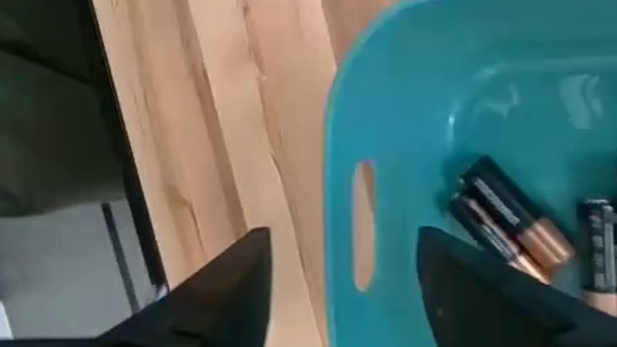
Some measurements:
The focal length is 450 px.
The distance between the lens and point (42, 25) is 0.625 metres.
The nearer to the camera, of point (298, 139) and point (182, 311), is point (182, 311).
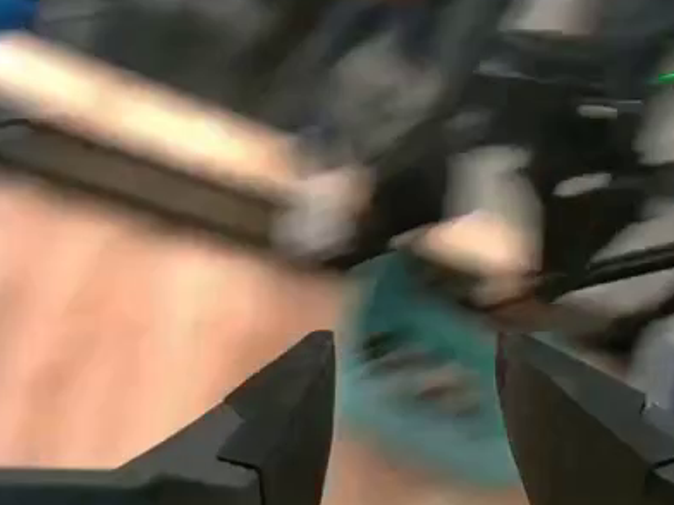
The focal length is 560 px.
The distance between the lens and point (287, 272) is 0.566 metres.
The nearer to the camera, of point (564, 157) and point (258, 428), is point (258, 428).
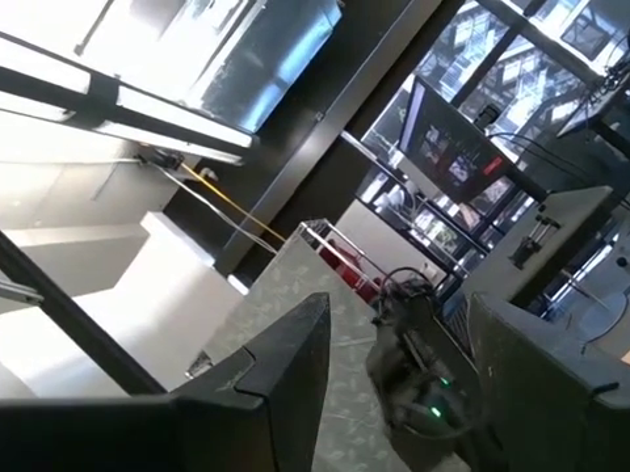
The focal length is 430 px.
The distance between the lens and point (116, 278) is 3.961 metres.
The nearer to the camera, of point (29, 81) and point (29, 378), is point (29, 81).
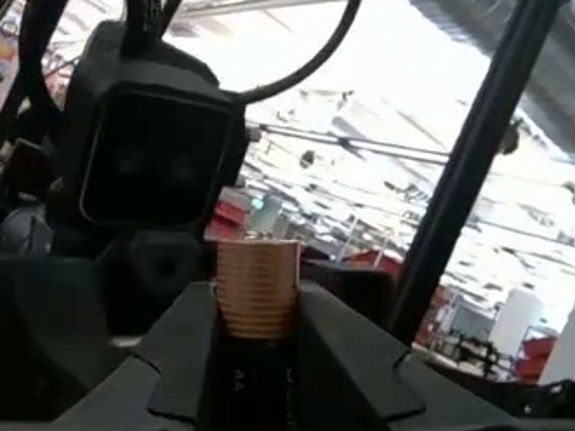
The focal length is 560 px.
The distance between the lens and point (174, 252) is 0.170 metres.
The nearer to the camera, of point (438, 400) and point (141, 256), is point (438, 400).
